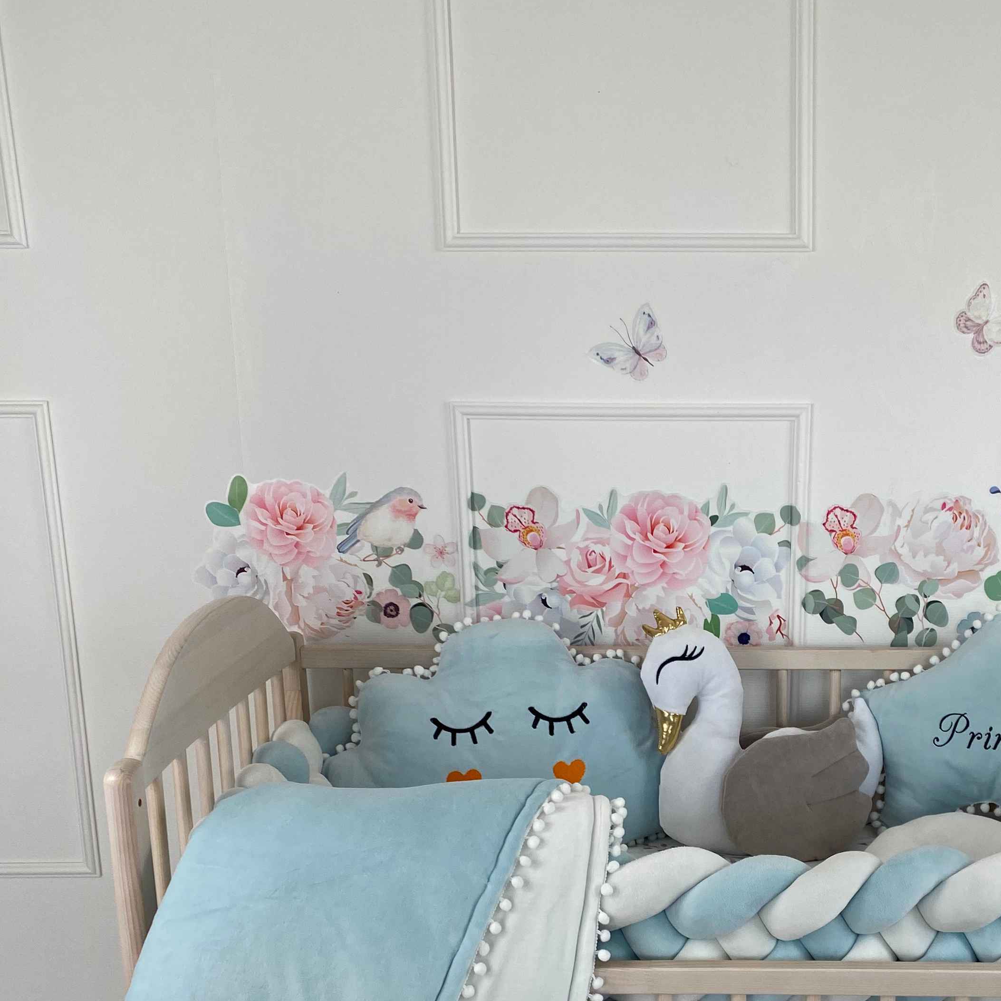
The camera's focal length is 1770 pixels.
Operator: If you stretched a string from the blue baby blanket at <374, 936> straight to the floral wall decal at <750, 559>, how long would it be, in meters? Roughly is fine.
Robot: 0.9m
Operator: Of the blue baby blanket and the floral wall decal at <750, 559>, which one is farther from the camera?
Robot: the floral wall decal
